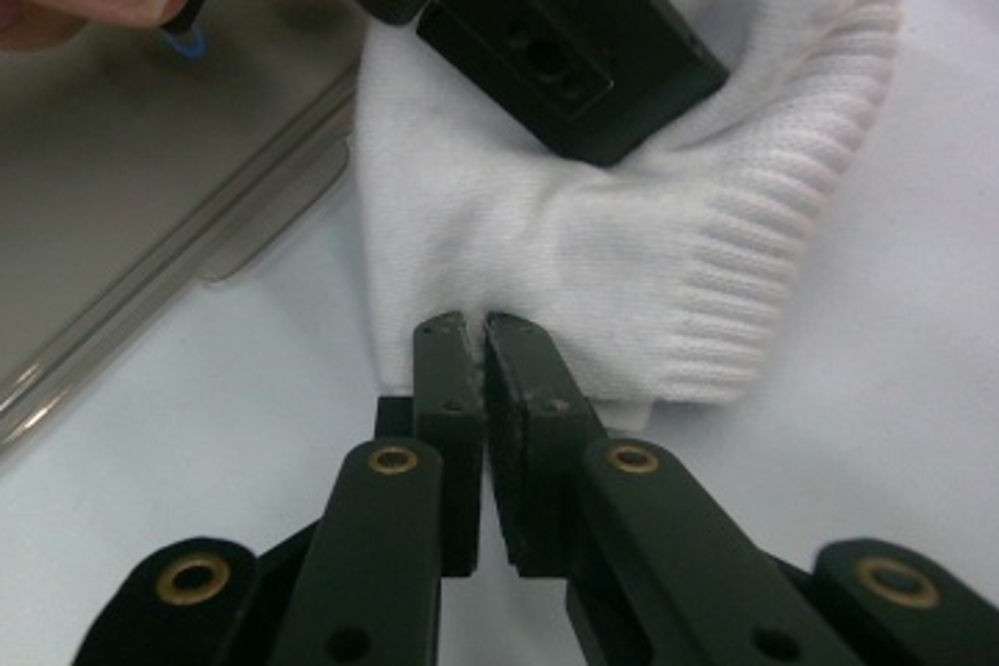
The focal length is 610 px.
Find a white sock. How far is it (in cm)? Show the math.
Location: (636, 253)
Edges: (364, 213), (817, 213)
Apparent size = 817 − 364 = 453 px
Physical size ≈ 6.5 cm
Distance from the camera = focal length × physical size / apparent size = 610 × 6.5 / 453 = 8.8 cm
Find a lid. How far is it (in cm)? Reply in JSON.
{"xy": [73, 173], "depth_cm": 14.9}
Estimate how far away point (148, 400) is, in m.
0.128
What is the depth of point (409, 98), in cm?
9.0
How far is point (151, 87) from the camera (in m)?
0.152
